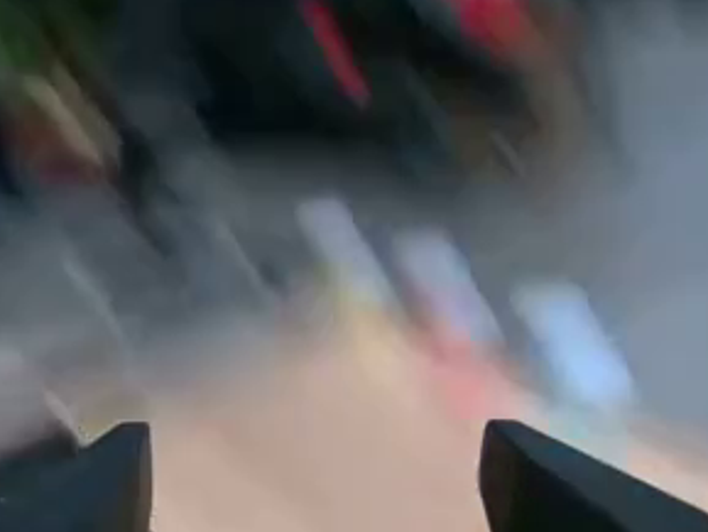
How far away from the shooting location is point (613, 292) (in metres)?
2.701

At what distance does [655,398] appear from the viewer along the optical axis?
6.957 feet

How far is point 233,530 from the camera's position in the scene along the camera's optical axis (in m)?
0.332

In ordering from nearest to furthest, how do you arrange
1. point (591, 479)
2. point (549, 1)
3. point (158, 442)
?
point (591, 479) < point (158, 442) < point (549, 1)

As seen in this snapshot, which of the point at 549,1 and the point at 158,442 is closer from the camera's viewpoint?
the point at 158,442

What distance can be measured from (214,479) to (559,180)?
11.568 ft

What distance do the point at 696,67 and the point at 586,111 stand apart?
23.60 inches

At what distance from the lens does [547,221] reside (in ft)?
10.937

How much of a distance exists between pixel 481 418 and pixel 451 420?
14 millimetres

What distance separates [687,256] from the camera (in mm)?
2863

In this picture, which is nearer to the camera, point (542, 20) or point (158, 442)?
point (158, 442)

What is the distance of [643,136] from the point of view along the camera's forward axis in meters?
4.010

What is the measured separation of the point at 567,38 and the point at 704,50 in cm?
76.8

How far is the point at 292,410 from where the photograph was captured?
41.7 centimetres

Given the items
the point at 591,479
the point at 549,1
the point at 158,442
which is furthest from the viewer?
the point at 549,1

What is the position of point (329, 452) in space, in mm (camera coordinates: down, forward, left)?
(90, 378, 13)

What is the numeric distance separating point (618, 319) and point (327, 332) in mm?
2189

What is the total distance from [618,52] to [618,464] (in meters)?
3.901

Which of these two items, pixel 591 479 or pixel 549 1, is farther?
pixel 549 1

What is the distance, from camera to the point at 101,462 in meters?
0.085

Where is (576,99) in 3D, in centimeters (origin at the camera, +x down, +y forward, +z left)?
(-75.3, 385.7, -99.4)

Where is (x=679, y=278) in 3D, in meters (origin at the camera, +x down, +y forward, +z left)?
(0.047, 2.720, -1.029)

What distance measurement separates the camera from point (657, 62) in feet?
13.231
